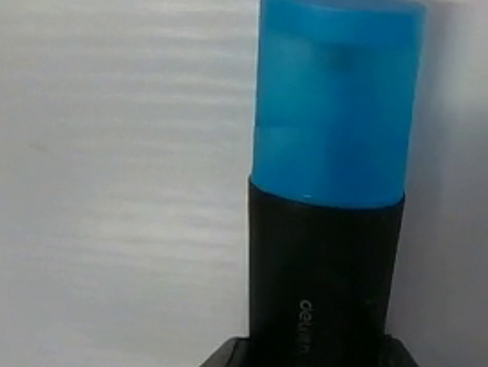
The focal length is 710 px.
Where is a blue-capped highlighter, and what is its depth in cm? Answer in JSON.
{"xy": [338, 49], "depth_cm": 10.2}
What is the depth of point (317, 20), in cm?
10.1
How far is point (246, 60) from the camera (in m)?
0.121
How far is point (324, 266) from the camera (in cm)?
12.0
